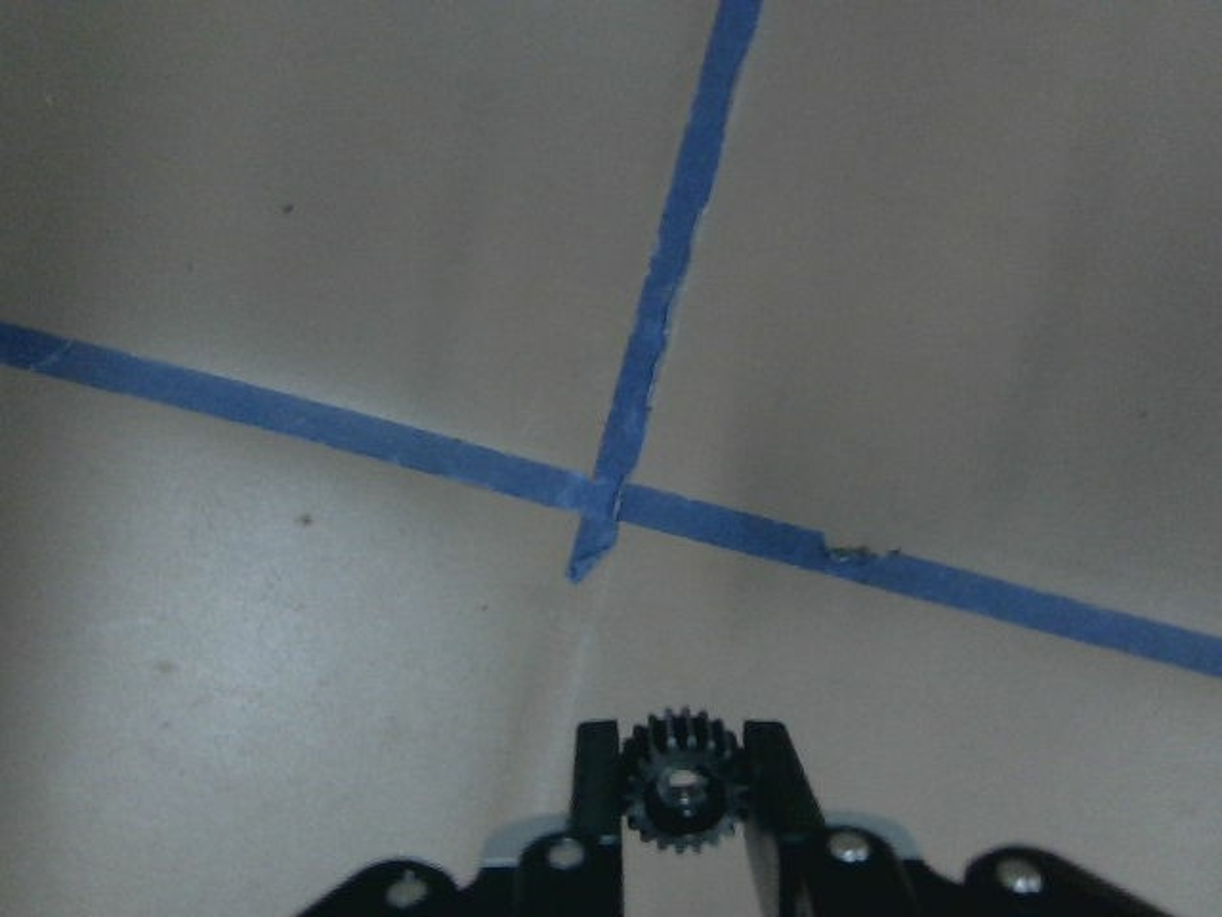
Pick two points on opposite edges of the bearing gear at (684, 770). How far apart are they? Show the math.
Real span ≈ 2.3 cm
Endpoints: (682, 709), (687, 848)
Span in the image = √((687 - 682)² + (848 - 709)²) = 139 px
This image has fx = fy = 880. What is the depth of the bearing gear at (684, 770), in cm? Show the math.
Depth = focal length · real span / span in the image = 880 · 2.3 / 139 = 14.6 cm
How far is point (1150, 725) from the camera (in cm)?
22.4
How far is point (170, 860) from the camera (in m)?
0.222
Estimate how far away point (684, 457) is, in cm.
21.6
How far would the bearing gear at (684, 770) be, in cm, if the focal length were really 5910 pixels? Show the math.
Depth = focal length · real span / span in the image = 5910 · 2.3 / 139 = 97.8 cm
